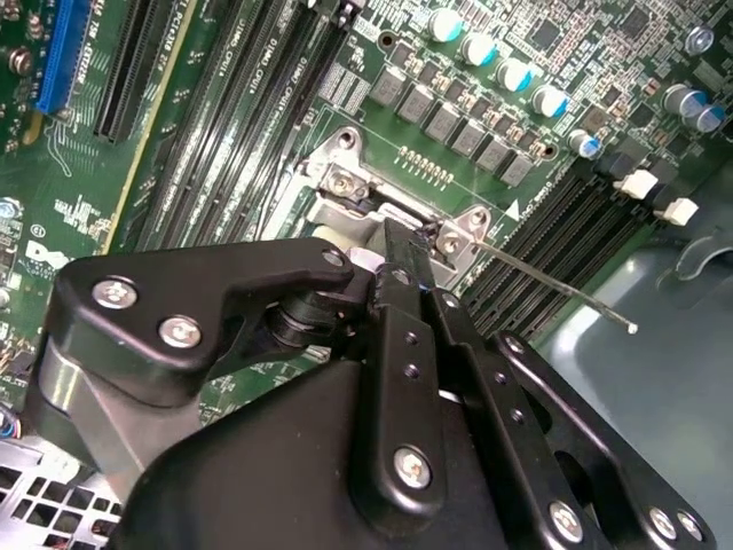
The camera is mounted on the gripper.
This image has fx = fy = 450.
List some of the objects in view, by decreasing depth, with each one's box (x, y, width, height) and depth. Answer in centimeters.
perforated metal panel: [0, 438, 120, 112], 24.3 cm
black memory slot: [464, 163, 189, 175], 16.6 cm
black memory slot: [222, 28, 125, 214], 15.6 cm
silver blue capacitor: [568, 129, 34, 30], 14.6 cm
green motherboard: [0, 0, 733, 404], 14.4 cm
silver blue capacitor: [684, 104, 41, 30], 14.2 cm
silver blue capacitor: [663, 84, 45, 34], 14.0 cm
silver blue capacitor: [531, 85, 38, 33], 13.8 cm
silver blue capacitor: [496, 58, 37, 34], 13.4 cm
black memory slot: [161, 0, 124, 247], 13.3 cm
black memory slot: [194, 3, 124, 242], 13.2 cm
silver blue capacitor: [460, 32, 38, 34], 13.1 cm
silver blue capacitor: [427, 8, 37, 34], 12.8 cm
blue slot connector: [36, 0, 56, 115], 12.7 cm
black memory slot: [94, 0, 81, 143], 12.6 cm

